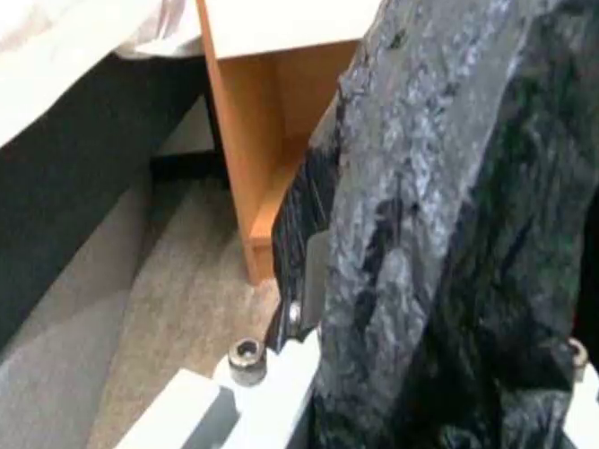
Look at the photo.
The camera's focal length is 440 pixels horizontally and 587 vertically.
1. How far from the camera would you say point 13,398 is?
Relative to the camera, point 13,398 sits at a depth of 38.8 centimeters.
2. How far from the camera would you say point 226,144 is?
Relative to the camera, point 226,144 sits at a depth of 61.3 centimeters.
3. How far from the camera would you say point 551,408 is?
Relative to the camera, point 551,408 sits at a depth of 6.6 centimeters.
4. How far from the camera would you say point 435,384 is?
Relative to the camera, point 435,384 sits at a depth of 6.6 centimeters.
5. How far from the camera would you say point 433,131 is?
Relative to the camera, point 433,131 sits at a depth of 6.3 centimeters.
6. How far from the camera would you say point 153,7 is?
Relative to the camera, point 153,7 sits at a depth of 43.0 centimeters.
